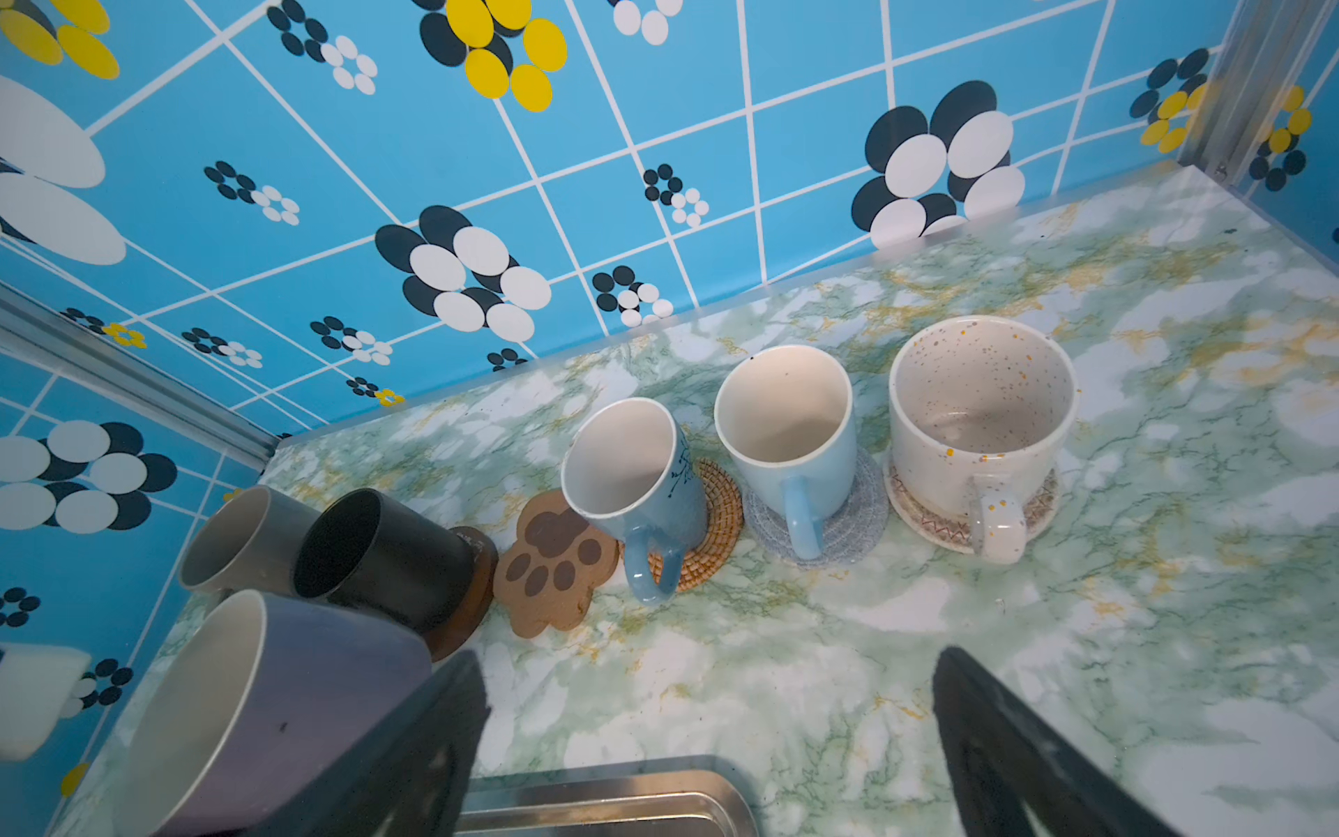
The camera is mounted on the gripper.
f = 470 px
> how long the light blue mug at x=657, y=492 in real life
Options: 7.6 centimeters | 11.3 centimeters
11.3 centimeters
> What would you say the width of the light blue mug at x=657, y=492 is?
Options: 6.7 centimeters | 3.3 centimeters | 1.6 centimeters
6.7 centimeters
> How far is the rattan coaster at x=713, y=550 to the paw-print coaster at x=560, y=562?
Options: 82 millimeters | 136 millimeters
136 millimeters
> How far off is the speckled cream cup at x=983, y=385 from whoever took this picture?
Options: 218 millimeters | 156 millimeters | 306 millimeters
306 millimeters
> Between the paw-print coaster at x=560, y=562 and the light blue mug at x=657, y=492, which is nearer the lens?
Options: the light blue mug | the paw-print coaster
the light blue mug
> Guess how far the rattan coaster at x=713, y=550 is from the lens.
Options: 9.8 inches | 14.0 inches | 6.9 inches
14.0 inches
